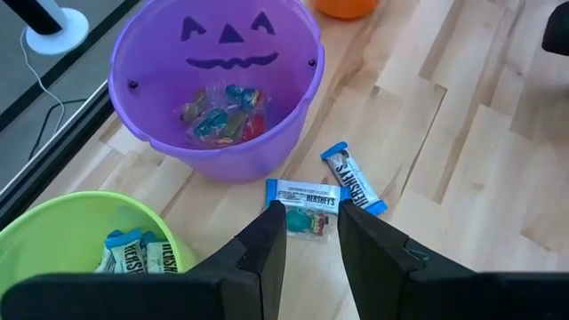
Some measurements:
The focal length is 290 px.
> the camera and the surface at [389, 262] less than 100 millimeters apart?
yes
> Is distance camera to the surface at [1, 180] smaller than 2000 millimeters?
yes
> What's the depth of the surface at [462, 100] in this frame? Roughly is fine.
The surface at [462, 100] sits about 375 millimeters away.
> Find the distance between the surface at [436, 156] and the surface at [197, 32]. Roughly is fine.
308 millimeters
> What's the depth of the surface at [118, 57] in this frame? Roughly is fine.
It's about 234 millimeters away.
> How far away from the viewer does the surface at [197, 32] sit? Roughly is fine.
Close to 302 millimeters.
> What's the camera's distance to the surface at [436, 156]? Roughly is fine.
Roughly 348 millimeters from the viewpoint.
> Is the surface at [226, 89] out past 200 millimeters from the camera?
yes
